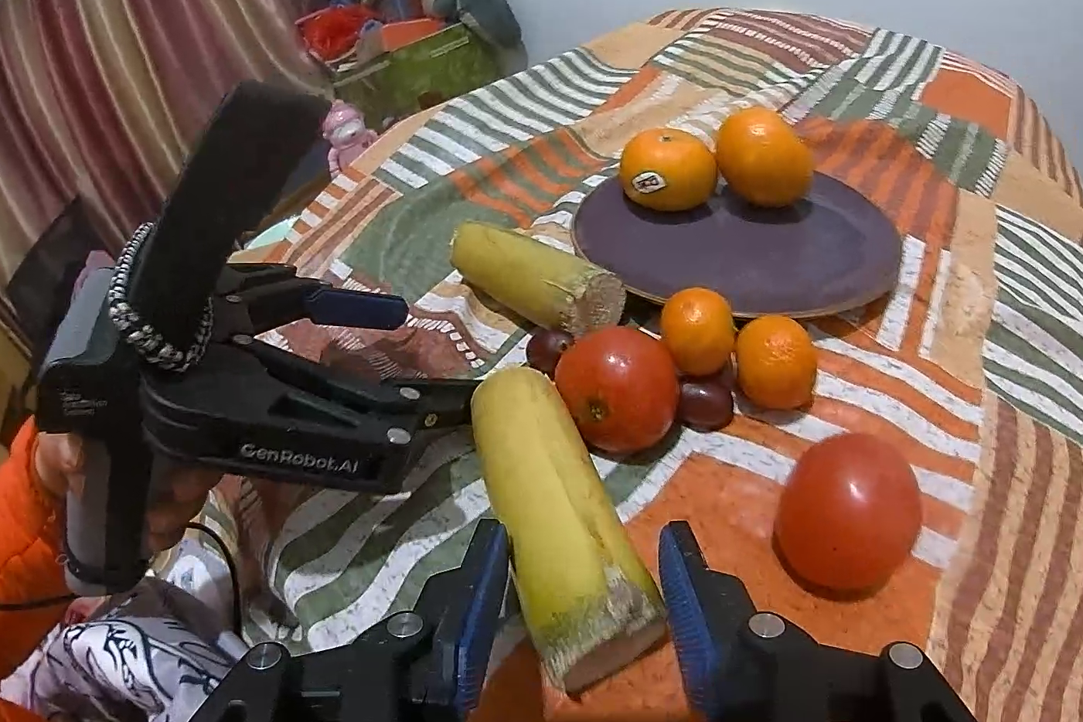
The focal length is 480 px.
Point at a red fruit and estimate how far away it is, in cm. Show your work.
Pixel: (618, 386)
Edges: (593, 331), (650, 445)
Span in pixels = √((650 − 593)² + (445 − 331)²) = 127 px
Actual span ≈ 4.6 cm
Depth = focal length × actual span / span in pixels = 480 × 4.6 / 127 = 17.4 cm
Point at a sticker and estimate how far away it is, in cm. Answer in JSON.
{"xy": [648, 181], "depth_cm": 25.2}
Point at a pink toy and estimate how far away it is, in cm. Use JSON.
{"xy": [348, 135], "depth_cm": 79.0}
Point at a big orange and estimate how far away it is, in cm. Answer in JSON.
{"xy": [764, 160], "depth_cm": 23.0}
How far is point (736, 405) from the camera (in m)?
0.186
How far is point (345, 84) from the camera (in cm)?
119.1
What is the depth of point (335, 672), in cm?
6.5
